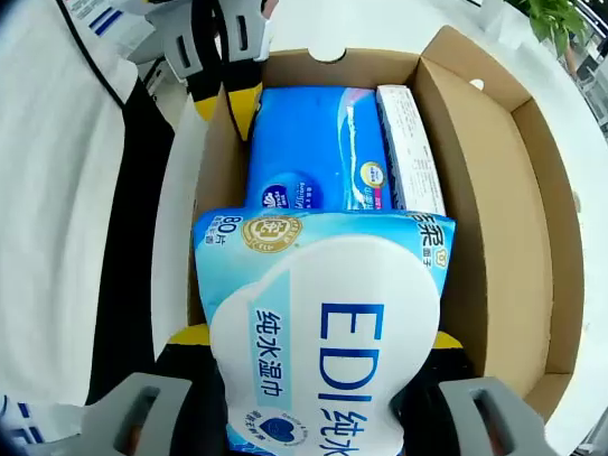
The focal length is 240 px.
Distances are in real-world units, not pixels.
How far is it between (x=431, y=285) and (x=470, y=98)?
174 mm

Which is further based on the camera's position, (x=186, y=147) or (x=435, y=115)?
(x=186, y=147)

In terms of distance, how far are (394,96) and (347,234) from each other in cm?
14.1

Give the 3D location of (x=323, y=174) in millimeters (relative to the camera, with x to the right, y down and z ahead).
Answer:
(12, -33, 141)

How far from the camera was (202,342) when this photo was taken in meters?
0.077

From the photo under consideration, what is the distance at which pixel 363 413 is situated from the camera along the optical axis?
5.9cm

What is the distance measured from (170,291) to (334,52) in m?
0.245

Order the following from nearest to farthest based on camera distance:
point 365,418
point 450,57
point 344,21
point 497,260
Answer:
point 365,418 → point 497,260 → point 450,57 → point 344,21

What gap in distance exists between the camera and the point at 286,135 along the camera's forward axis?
0.151 metres

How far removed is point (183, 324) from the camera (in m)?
0.180

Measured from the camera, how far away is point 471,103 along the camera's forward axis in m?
0.133

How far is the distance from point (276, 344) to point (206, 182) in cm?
9.6

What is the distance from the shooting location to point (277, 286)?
0.215 feet

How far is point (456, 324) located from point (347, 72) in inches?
7.56

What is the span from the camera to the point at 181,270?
192 mm

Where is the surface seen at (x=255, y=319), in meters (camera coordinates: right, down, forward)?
(-0.014, 0.027, 0.066)

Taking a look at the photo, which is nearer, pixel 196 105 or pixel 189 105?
pixel 196 105

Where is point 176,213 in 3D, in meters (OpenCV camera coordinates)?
(-0.124, -0.014, 0.206)

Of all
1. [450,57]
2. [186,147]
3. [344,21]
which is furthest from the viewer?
[344,21]

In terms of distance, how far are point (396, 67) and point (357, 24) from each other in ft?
0.798

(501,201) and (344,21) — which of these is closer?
(501,201)

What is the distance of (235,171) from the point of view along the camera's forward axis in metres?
0.167

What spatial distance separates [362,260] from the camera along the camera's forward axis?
6.3 cm
